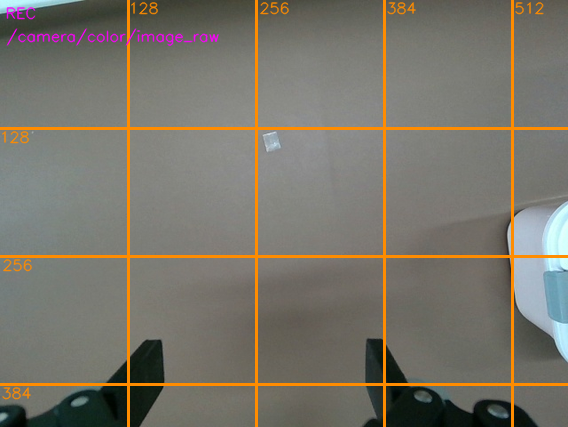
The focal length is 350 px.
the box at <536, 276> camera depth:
49.1 centimetres.
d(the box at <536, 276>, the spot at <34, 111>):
83.7 centimetres.
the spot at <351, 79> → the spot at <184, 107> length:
28.1 centimetres.
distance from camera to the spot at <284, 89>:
56.6 centimetres.
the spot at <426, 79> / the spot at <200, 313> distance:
54.7 centimetres.
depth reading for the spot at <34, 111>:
58.2 centimetres.
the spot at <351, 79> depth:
56.1 centimetres.
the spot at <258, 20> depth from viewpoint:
56.2 centimetres.
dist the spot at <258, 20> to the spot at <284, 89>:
12.0 centimetres.
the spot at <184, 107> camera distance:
57.5 centimetres.
